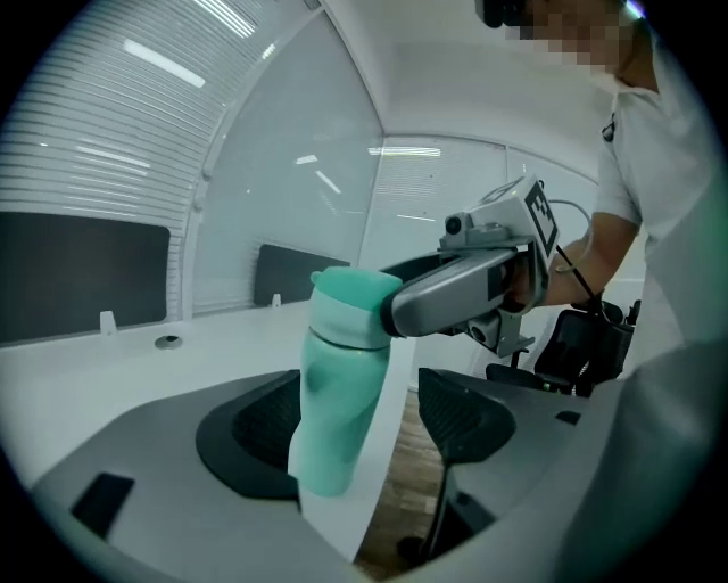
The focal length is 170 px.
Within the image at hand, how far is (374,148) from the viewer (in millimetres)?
1301

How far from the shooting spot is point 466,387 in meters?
0.056

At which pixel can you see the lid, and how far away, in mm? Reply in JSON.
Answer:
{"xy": [348, 298], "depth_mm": 89}

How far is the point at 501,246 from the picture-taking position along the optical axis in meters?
0.097

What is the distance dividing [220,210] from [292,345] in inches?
18.63

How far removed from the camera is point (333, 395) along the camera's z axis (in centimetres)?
9.5

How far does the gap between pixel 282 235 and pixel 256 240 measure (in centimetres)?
13.5

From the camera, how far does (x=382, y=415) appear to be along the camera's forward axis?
10.01 inches

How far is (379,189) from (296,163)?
99.7cm

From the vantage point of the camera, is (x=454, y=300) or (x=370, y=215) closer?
(x=454, y=300)

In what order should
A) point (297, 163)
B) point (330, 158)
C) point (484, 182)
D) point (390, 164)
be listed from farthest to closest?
point (390, 164) > point (484, 182) > point (330, 158) > point (297, 163)

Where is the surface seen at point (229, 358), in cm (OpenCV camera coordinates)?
(-28.5, 14.7, 29.9)

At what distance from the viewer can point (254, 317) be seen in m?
0.544

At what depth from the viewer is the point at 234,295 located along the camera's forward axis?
537 mm

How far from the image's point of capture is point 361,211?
135.4 cm

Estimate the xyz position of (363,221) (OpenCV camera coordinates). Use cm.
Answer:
(0.7, -59.6, 144.9)

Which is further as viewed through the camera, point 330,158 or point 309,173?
point 330,158

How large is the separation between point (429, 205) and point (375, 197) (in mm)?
485
